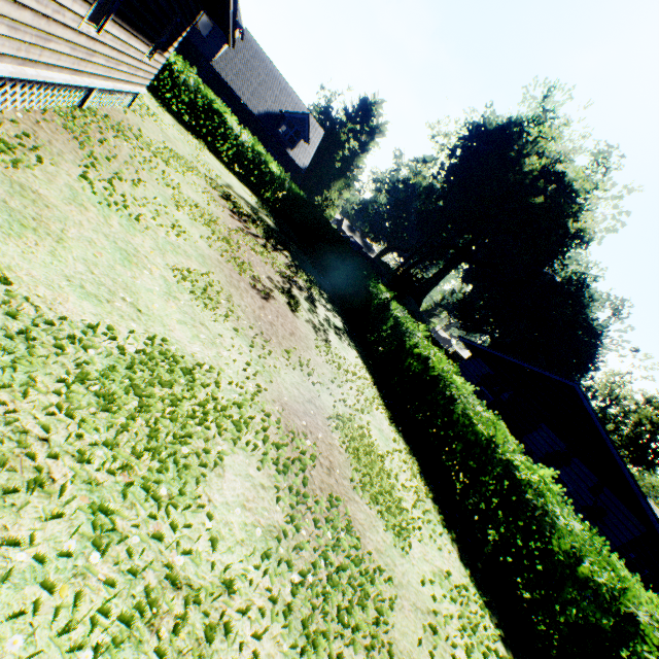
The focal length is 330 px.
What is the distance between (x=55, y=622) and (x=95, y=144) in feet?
29.2

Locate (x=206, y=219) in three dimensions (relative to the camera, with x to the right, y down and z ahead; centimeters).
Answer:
(-367, -327, 983)

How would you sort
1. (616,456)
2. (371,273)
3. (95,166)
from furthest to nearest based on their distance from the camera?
(371,273)
(616,456)
(95,166)

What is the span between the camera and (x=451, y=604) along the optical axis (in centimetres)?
541

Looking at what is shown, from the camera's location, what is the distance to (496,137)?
3878cm

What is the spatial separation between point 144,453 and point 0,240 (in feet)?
9.68

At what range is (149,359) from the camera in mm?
4070

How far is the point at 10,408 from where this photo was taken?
2.64 metres

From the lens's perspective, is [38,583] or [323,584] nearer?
[38,583]

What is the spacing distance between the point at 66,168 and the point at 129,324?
370cm

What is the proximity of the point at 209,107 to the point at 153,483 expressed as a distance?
73.0ft

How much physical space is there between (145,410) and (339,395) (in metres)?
5.10

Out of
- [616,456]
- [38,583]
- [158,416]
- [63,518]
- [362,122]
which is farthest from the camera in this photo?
[362,122]

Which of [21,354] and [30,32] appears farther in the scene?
[30,32]

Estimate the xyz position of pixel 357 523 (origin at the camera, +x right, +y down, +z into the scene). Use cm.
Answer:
(42, 290, 493)

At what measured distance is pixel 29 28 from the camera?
4531 millimetres

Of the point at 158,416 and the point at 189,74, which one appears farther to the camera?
the point at 189,74

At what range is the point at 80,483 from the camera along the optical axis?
8.49ft

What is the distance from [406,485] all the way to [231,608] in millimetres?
5425

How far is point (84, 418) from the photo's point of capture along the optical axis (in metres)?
2.94

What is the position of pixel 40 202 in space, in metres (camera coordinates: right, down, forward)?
(-4.08, -1.80, 4.65)

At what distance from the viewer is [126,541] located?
2.54 metres

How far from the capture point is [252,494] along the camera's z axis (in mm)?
3738
